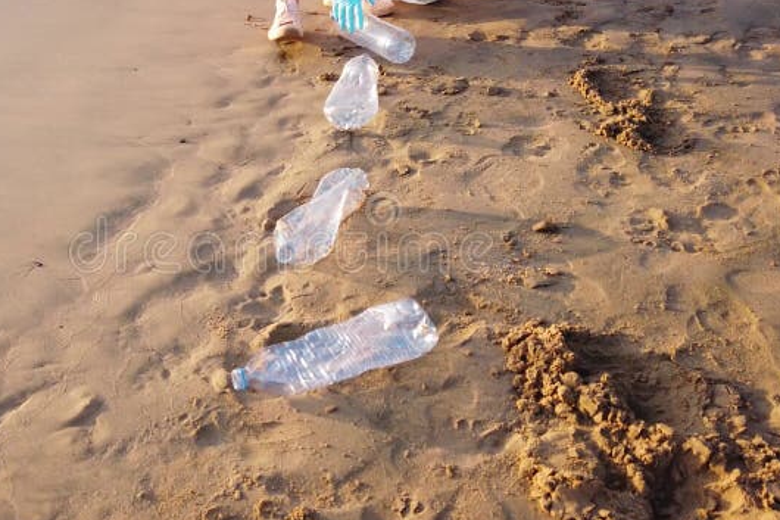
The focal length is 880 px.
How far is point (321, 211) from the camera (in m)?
2.465
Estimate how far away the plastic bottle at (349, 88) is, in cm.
302.5
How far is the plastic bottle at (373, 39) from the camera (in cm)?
335.9
